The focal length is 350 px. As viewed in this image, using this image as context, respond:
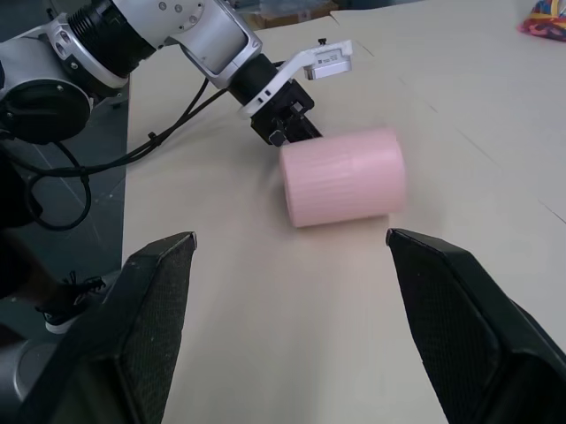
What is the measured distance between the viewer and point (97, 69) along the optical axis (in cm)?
28.5

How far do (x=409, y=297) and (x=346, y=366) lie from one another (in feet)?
0.518

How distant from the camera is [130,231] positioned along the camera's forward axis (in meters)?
0.337

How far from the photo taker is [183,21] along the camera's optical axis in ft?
0.910

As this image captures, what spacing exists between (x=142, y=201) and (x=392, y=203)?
0.812 ft

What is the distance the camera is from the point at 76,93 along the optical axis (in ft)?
0.940

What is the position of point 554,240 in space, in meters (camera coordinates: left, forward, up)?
(-0.223, 0.279, -0.024)

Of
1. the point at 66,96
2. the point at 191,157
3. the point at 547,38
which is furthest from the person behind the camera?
the point at 547,38

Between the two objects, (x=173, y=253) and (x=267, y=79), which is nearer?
(x=173, y=253)

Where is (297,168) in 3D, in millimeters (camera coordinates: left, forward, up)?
(-15, 280, 35)

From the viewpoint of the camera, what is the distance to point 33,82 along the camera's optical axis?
0.266 meters

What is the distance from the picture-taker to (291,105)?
314 millimetres

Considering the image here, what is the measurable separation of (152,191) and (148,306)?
33.0 centimetres

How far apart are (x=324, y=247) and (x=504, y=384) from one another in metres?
0.242

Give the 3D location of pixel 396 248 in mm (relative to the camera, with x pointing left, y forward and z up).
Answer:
(-34, 99, -11)

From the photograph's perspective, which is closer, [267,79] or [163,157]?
[267,79]

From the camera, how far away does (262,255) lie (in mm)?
302

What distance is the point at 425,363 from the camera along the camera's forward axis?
0.080 m

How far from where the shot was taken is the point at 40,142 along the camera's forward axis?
299mm

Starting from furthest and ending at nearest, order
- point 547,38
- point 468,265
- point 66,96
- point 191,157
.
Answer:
point 547,38
point 191,157
point 66,96
point 468,265

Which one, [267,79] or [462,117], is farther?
[462,117]

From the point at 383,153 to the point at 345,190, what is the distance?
0.044m

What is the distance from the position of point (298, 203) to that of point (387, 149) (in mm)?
83
